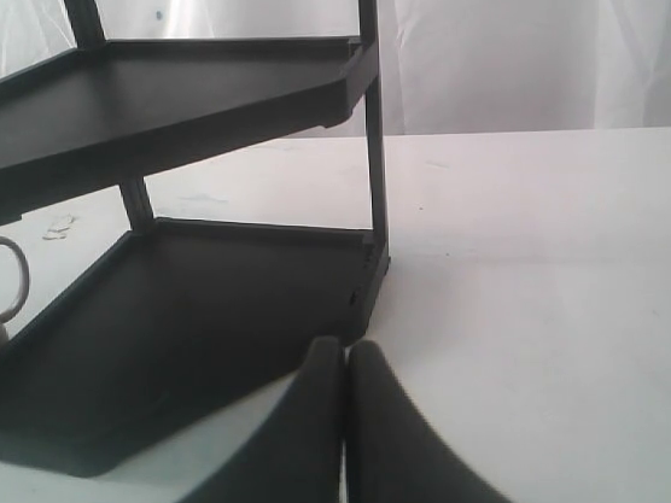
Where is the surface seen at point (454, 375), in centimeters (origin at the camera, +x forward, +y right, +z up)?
(36.7, 7.3, -7.6)

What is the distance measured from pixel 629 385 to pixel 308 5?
51.5 centimetres

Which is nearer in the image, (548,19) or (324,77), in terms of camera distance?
(324,77)

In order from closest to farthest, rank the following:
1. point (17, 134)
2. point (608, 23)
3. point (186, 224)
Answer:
point (17, 134) → point (186, 224) → point (608, 23)

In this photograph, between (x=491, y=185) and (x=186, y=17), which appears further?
(x=186, y=17)

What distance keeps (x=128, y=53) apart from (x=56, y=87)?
0.226 feet

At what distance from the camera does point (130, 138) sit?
266 millimetres

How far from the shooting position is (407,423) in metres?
0.086

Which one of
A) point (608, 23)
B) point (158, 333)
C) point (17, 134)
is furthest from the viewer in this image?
point (608, 23)

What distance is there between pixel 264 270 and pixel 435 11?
14.63 inches

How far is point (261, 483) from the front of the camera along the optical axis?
0.070 metres

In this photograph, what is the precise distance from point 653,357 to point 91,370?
35.0cm

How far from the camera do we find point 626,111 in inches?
26.52

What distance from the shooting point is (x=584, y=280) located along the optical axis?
1.403 feet

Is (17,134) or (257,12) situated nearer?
(17,134)

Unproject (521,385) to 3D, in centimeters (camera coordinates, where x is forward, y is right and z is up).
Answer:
(35.4, 11.0, -7.9)

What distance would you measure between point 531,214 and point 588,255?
7.3 cm

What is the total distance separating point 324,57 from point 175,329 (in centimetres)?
20.8

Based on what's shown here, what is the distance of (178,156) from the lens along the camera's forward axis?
0.910 feet

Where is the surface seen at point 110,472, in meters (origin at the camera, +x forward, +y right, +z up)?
(0.343, -0.125, -0.123)

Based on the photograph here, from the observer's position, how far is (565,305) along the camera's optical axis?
0.407m

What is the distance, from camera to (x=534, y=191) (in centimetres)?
54.5

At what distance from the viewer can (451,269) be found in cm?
45.5
